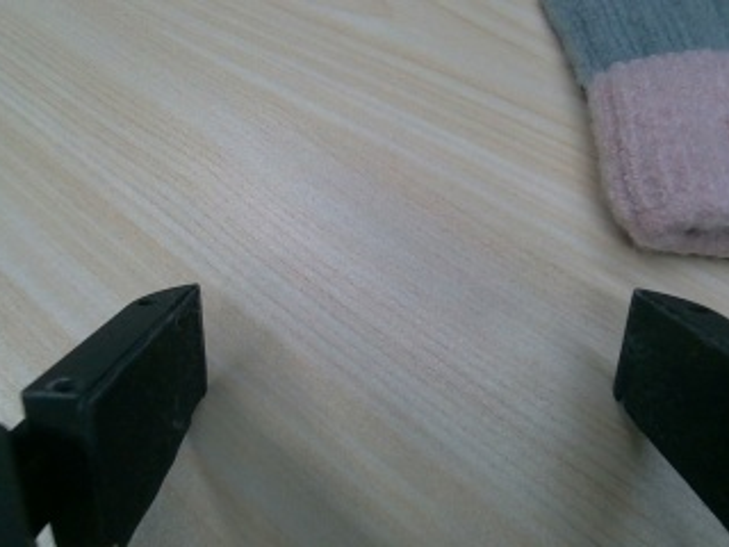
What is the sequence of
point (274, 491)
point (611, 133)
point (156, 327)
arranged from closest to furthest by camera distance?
point (156, 327) → point (274, 491) → point (611, 133)

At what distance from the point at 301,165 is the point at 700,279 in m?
0.100

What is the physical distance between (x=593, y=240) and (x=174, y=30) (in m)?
0.138

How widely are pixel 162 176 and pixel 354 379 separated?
7.3cm

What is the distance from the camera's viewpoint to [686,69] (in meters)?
0.121

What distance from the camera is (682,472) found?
0.074m

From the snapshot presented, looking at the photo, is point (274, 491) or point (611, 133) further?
point (611, 133)

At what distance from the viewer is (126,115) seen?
137 mm

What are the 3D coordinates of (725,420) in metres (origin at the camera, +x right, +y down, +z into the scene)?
(0.048, 0.020, 0.066)

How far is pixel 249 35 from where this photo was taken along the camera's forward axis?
0.153 m

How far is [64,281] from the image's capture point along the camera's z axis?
4.43 inches

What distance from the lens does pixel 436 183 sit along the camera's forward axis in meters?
0.127

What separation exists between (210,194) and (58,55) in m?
0.076

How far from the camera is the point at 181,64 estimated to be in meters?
0.147

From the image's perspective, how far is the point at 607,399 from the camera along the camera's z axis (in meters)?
0.101

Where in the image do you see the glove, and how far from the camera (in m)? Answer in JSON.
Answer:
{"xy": [725, 137], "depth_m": 0.110}

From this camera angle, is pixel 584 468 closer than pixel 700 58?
Yes

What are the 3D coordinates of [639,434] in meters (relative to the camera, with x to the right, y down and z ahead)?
(0.054, 0.032, 0.098)
